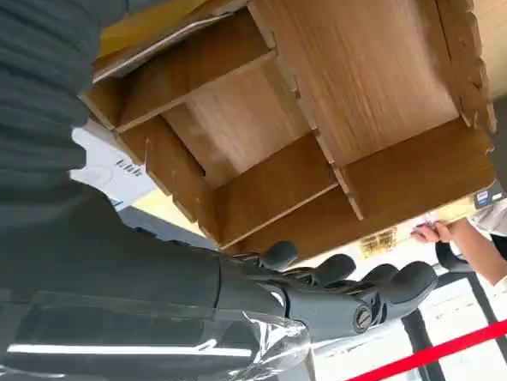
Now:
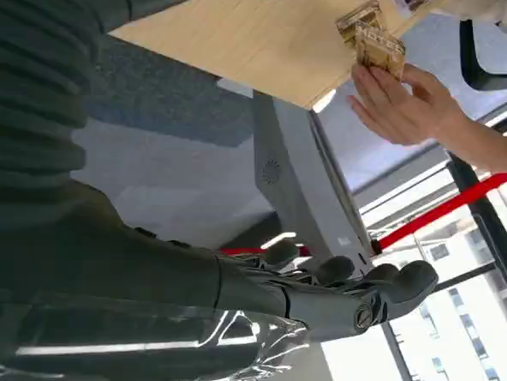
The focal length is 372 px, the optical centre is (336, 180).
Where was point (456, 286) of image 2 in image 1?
out of view
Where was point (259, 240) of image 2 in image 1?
hidden
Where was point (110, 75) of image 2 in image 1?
hidden
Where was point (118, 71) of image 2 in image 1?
hidden
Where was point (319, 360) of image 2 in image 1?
out of view
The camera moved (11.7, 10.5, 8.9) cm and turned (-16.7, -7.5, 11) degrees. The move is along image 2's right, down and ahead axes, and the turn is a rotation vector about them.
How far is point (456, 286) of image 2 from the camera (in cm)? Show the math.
In image 1: out of view, so can't triangulate
Depth by eye ≈ 356.6 cm
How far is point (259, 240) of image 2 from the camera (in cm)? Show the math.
In image 1: hidden, so can't triangulate
Depth by eye ≈ 345.5 cm
